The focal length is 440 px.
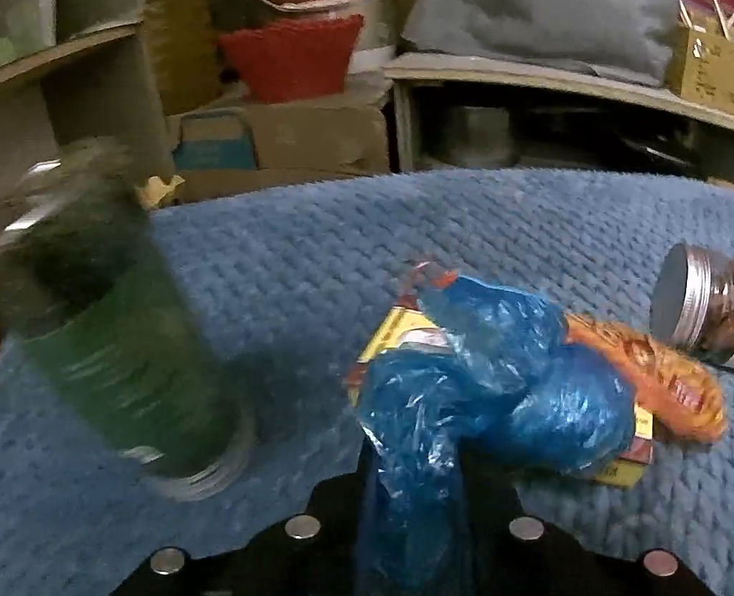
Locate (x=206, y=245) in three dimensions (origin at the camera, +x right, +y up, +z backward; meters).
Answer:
(-0.111, 0.037, -0.290)

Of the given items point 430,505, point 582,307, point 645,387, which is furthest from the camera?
point 582,307

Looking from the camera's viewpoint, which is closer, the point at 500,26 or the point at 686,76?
the point at 686,76

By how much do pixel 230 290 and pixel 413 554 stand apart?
19.1cm

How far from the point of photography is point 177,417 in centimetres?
13.1

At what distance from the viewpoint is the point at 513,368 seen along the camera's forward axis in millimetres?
114

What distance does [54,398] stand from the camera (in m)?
0.200

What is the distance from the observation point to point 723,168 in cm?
62.5

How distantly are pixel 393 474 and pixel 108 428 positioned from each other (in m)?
0.093

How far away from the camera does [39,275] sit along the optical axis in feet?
0.278

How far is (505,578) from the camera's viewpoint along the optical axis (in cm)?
5.9

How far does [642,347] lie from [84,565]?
0.253 metres

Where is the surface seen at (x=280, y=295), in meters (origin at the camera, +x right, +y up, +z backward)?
(-0.048, 0.002, -0.244)

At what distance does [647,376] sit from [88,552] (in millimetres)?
242

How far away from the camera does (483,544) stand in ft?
0.221

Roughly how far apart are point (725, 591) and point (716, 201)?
34.8 centimetres

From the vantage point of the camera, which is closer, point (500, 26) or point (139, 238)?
point (139, 238)

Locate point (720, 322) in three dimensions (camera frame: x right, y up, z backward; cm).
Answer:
(16.3, -0.7, -15.7)

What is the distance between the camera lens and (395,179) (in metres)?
0.325

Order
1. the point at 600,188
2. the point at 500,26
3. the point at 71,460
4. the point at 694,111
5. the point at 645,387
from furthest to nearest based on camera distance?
1. the point at 500,26
2. the point at 694,111
3. the point at 600,188
4. the point at 71,460
5. the point at 645,387

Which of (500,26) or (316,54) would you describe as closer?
(316,54)

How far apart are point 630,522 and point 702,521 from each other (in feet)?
0.110

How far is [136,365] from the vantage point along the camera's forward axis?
0.369 ft
